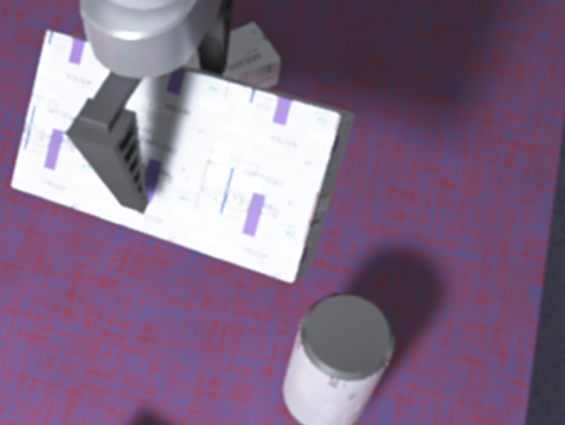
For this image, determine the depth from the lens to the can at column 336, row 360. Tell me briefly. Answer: The depth is 71.6 centimeters.
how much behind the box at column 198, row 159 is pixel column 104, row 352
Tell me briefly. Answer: Approximately 27.9 centimeters.
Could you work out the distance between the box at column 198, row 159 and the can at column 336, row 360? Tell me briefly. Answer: I'd say 22.5 centimeters.
